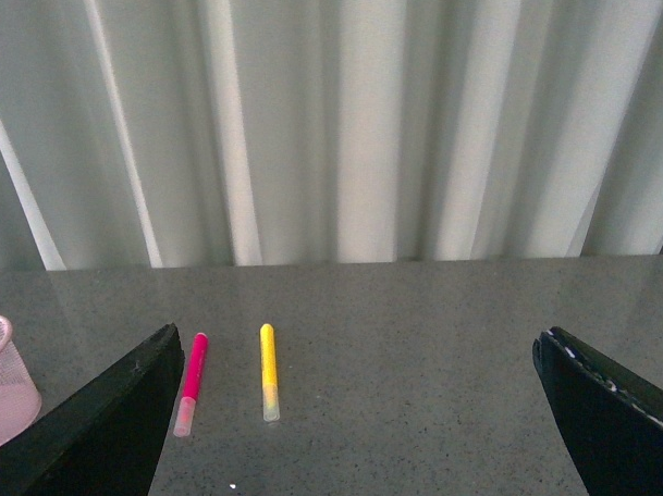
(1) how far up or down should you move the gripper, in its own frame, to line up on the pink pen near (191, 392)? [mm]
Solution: It's 282 mm down.
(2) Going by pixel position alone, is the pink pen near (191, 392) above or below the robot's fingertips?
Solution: In the image, the pink pen near (191, 392) is below the robot's fingertips.
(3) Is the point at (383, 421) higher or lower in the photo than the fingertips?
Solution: In the photo, the point at (383, 421) appears lower than the fingertips.
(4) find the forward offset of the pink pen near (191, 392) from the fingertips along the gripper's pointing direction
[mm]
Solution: Around 228 mm forward.
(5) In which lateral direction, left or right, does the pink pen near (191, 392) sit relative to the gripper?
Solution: Hmm, left.
